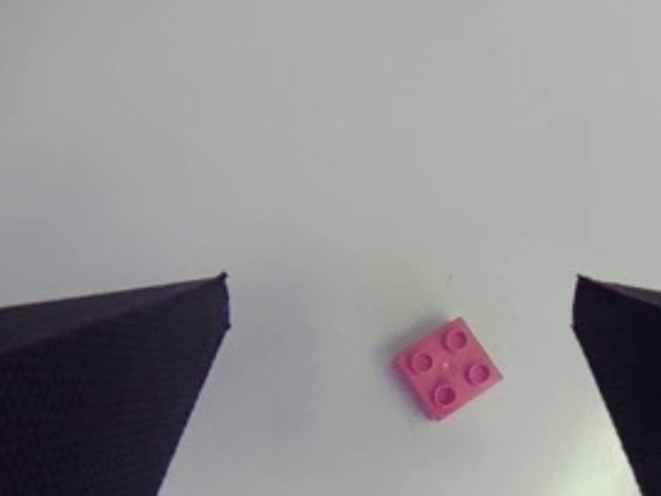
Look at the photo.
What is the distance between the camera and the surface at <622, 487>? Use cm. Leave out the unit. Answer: 21.0
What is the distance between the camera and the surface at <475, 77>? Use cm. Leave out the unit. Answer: 27.3
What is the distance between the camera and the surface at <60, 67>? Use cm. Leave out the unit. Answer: 29.0
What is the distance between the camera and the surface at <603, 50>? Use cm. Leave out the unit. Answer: 27.4
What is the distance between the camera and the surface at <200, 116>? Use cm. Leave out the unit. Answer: 27.5
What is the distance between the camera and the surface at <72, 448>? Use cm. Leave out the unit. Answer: 6.2
